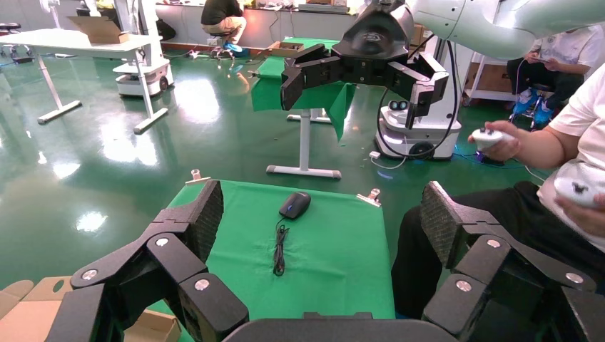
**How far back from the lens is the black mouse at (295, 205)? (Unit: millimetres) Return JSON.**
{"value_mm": 858}

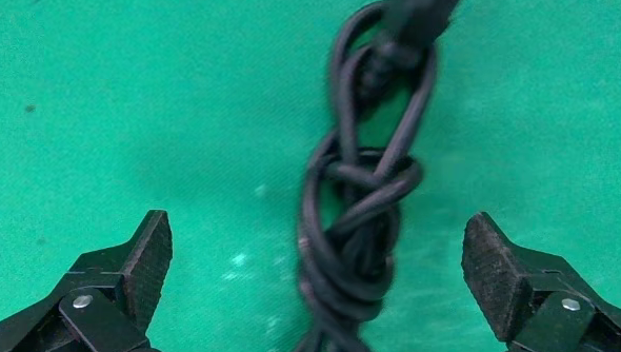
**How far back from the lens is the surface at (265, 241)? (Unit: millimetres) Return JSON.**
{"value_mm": 195}

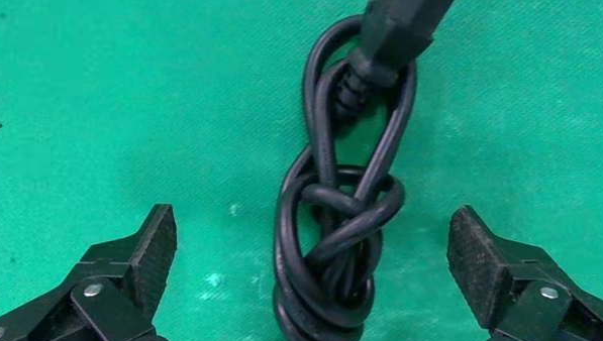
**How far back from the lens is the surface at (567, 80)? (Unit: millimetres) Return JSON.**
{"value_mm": 169}

